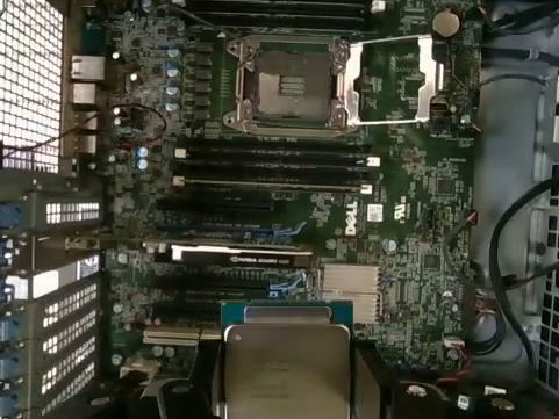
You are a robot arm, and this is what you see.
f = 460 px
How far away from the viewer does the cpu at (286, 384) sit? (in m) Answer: about 0.156 m
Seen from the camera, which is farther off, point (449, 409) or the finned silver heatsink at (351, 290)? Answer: the finned silver heatsink at (351, 290)
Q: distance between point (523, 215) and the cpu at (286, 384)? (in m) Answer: about 0.303 m
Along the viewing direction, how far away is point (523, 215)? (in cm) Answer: about 38.1 cm
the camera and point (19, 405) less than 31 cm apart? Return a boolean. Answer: true
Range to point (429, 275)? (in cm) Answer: about 36.4 cm
